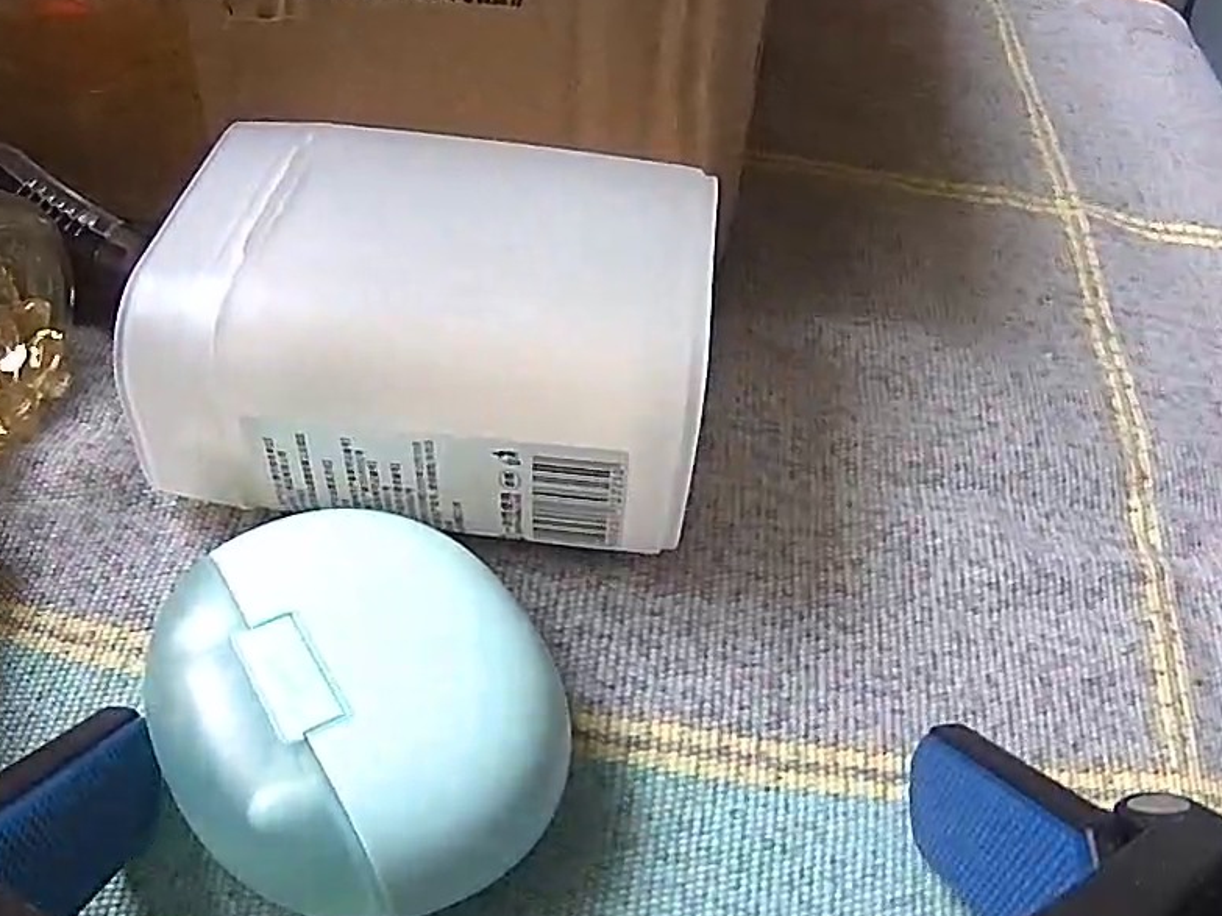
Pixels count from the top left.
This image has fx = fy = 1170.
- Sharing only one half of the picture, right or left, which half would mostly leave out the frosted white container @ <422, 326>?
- right
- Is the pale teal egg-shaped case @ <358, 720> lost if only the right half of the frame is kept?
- yes
